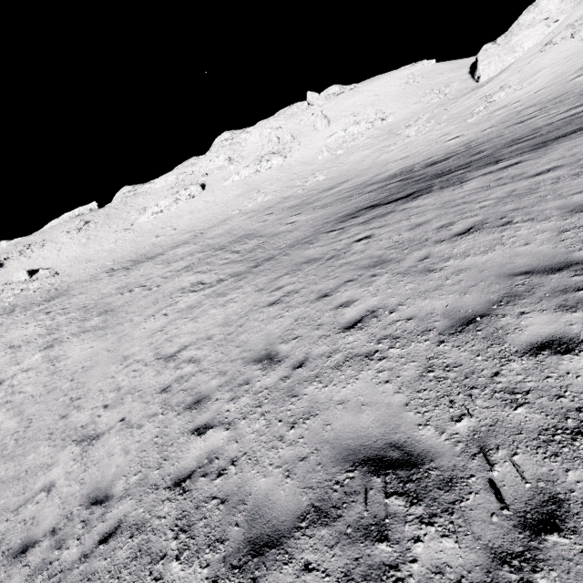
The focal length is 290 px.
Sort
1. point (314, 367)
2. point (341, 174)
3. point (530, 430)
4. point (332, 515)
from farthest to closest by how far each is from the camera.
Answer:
point (341, 174), point (314, 367), point (332, 515), point (530, 430)

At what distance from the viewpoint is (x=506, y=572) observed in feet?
7.17

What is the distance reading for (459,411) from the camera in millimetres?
3467

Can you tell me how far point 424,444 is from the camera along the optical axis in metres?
3.36

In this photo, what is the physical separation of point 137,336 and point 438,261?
14.2m

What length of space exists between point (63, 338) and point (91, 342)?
5.01 m

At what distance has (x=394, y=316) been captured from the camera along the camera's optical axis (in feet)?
18.8

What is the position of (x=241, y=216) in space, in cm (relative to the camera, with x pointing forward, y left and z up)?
(3744, 638, 965)

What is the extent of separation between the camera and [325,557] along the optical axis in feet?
9.42

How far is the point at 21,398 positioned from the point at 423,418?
65.2 feet

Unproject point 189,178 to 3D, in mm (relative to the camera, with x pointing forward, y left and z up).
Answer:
(58438, 20544, 22553)

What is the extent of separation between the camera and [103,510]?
5391 millimetres

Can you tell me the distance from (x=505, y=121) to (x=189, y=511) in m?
32.9

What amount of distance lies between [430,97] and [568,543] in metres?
52.3

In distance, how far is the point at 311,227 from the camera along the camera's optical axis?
17891mm

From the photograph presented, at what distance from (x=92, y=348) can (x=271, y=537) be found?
17583mm

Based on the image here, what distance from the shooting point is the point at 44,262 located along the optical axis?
44.9 m

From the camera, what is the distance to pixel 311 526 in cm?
321

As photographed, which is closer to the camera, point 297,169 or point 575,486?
point 575,486

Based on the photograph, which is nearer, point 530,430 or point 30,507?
point 530,430

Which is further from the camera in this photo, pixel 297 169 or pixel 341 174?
pixel 297 169

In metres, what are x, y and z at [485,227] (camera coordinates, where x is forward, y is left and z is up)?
(7.26, -4.84, 1.60)

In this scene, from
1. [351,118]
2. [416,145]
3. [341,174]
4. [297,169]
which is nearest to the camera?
[416,145]
